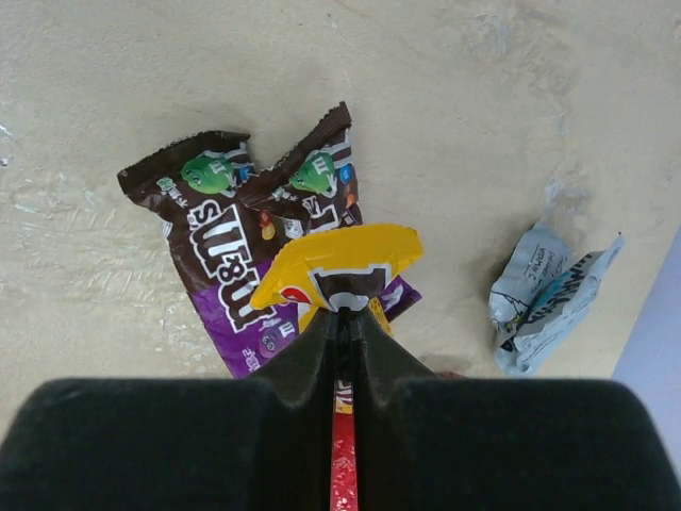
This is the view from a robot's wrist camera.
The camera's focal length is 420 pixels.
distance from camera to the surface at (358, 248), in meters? About 0.138 meters from the camera.
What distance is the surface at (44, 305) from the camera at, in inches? Looks like 7.6 inches.
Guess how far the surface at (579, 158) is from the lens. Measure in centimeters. The camera is 27.8 centimeters from the surface at (579, 158).
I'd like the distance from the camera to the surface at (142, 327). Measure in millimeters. Roughly 214 millimeters.
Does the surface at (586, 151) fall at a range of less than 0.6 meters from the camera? Yes
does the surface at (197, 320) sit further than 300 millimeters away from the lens No
